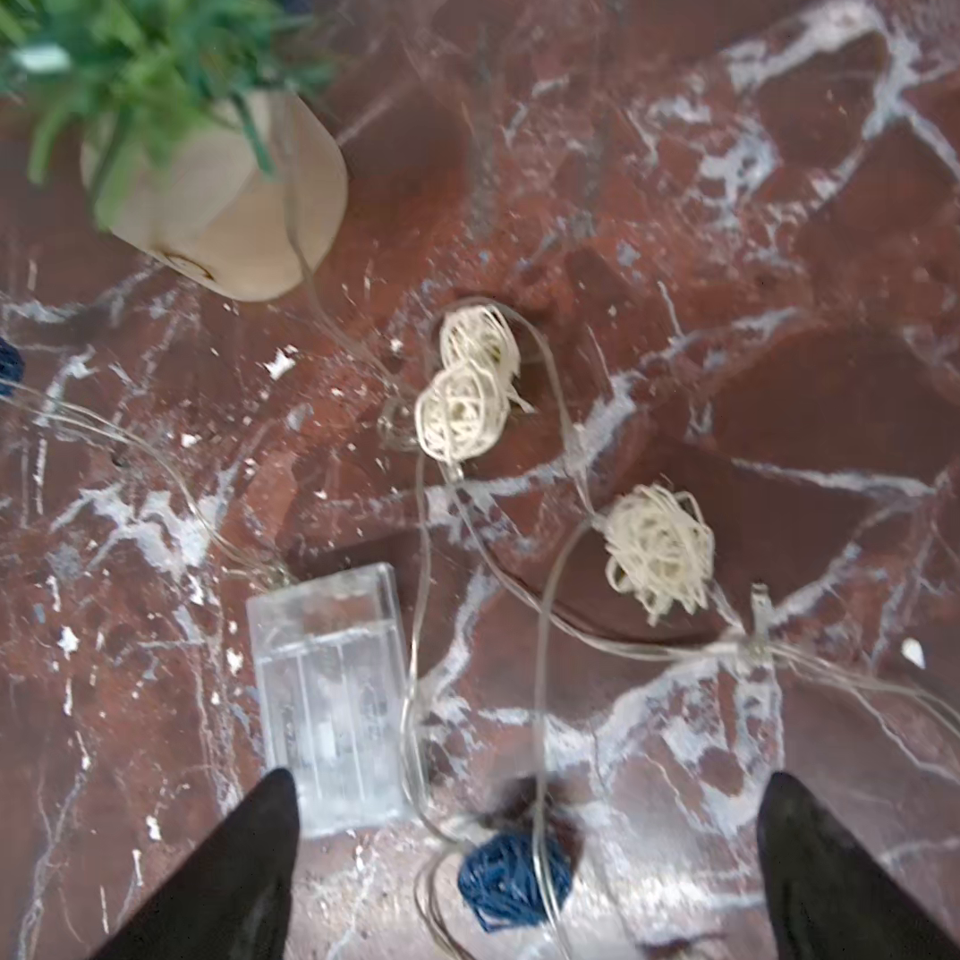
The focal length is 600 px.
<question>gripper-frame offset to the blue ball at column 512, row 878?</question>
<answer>Left: 0.4 cm, then down: 9.9 cm, then forward: 4.6 cm</answer>
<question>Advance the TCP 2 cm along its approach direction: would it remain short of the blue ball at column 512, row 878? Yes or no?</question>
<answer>Yes</answer>
